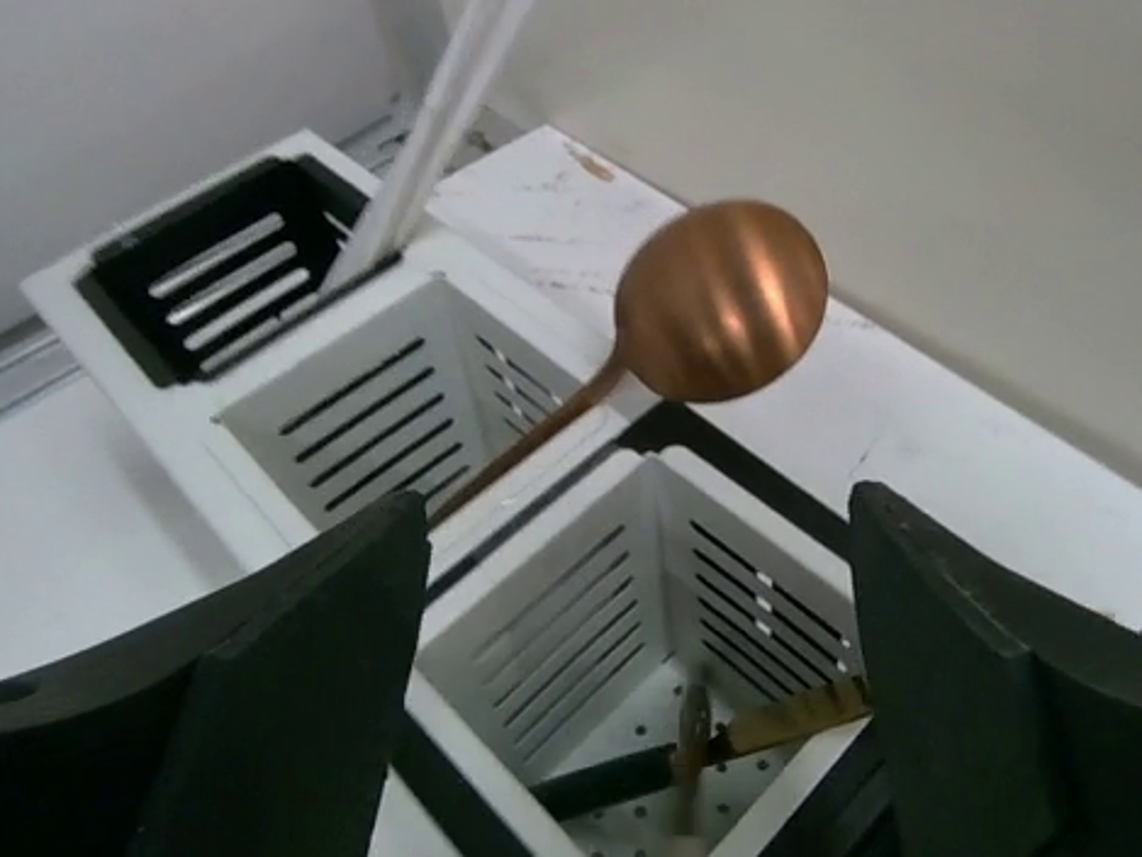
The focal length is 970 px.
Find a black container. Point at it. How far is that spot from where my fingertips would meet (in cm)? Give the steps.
Where the fingertips would meet: at (638, 508), depth ≈ 14.9 cm
Black container: at (220, 273), depth ≈ 33.4 cm
Forward = object depth − fingertip depth = 33.4 − 14.9 = 18.5 cm
Right of the fingertips ≈ -15.3 cm
Down from the fingertips ≈ -5.8 cm
Total distance = √(forward² + right² + down²) = √(18.5² + (-15.3)² + (-5.8)²) = 24.7 cm
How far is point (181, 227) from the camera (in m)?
0.32
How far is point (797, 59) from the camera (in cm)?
38.6
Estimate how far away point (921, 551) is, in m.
0.11
